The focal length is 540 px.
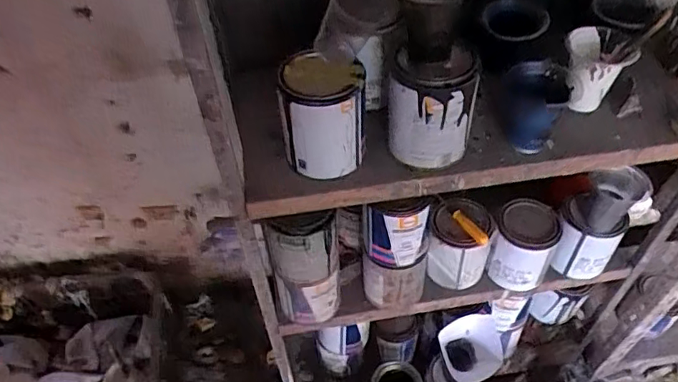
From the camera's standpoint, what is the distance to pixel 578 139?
0.737 meters

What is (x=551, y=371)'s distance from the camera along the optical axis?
133.5 centimetres

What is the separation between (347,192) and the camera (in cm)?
72.1

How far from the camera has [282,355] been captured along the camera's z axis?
3.709ft

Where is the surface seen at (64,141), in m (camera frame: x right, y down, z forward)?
(-0.505, -0.091, 0.986)

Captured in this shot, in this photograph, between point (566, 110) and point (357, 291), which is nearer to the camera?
point (566, 110)

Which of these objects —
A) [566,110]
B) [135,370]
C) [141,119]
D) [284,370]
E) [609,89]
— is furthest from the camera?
[135,370]

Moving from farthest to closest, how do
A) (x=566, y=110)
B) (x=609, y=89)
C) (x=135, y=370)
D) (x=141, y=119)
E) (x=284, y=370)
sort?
(x=135, y=370) > (x=284, y=370) > (x=141, y=119) > (x=609, y=89) > (x=566, y=110)

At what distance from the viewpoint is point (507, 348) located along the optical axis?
4.049 feet

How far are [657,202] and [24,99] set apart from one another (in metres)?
1.105

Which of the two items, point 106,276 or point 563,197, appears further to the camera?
point 106,276

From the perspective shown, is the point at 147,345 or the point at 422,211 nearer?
the point at 422,211

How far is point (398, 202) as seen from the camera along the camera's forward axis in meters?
0.756

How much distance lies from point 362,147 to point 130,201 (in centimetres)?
64.5

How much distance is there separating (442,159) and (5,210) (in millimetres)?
931

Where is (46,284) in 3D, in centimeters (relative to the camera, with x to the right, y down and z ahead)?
(-67.3, 21.4, 123.3)

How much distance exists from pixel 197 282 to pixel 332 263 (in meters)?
0.692

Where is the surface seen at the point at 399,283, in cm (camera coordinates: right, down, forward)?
(10.3, 15.8, 91.6)

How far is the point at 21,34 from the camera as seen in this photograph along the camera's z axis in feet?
2.524

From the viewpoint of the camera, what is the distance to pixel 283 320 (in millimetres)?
944

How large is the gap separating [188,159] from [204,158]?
3.3 cm

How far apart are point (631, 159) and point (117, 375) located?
115.3cm

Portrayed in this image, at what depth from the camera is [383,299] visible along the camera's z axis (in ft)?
3.111
